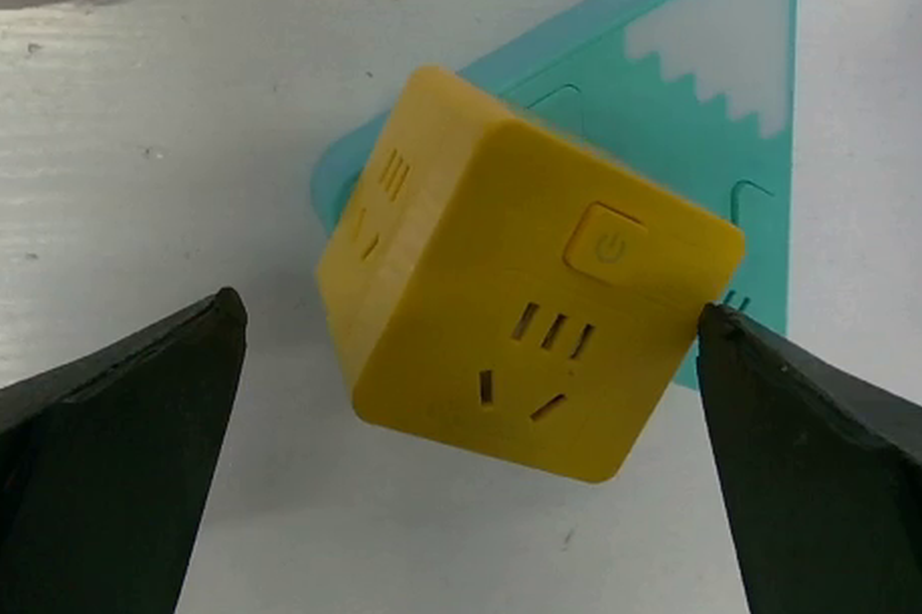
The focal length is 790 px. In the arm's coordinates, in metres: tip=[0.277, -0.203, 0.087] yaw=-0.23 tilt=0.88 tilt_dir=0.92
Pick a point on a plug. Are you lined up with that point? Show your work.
Plug: at (518, 288)
Spot straight below the gripper: (469, 318)
Offset right in the image ≈ 0.002 m
Offset up in the image ≈ 0.008 m
Image right, in the arm's axes = (cos(yaw), sin(yaw)) = (cos(-0.23), sin(-0.23)) = (0.974, -0.228)
Image up, in the arm's axes = (-sin(yaw), cos(yaw)) = (0.228, 0.974)
Move = offset right × image right + offset up × image up = 0.002 × (0.974, -0.228) + 0.008 × (0.228, 0.974) = (0.004, 0.007) m
Target = tip + move = (0.277, -0.203) + (0.004, 0.007) = (0.281, -0.196) m
Length of the move = √(0.004² + 0.007²) = 0.008 m
Lined up (within 0.02 m)? 0.008 < 0.02, so yes
